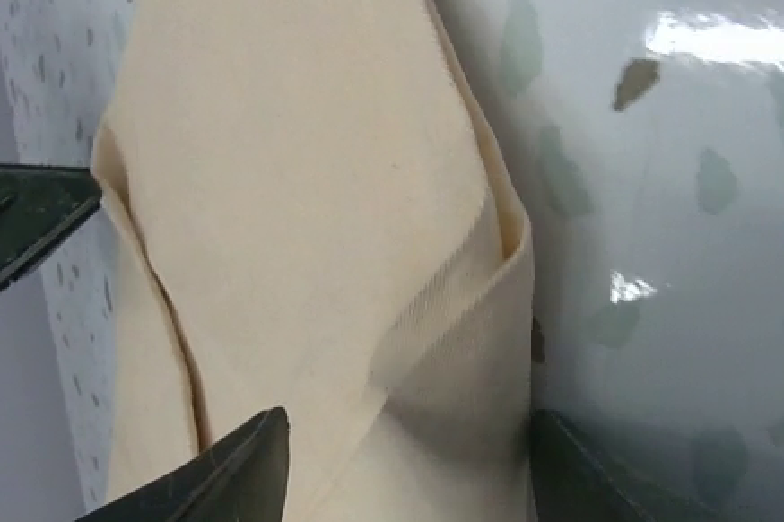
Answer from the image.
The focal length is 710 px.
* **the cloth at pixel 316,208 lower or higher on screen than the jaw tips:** higher
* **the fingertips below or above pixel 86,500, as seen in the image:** above
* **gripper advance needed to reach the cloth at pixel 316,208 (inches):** 3.0
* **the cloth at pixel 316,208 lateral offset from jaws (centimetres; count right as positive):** -2.7
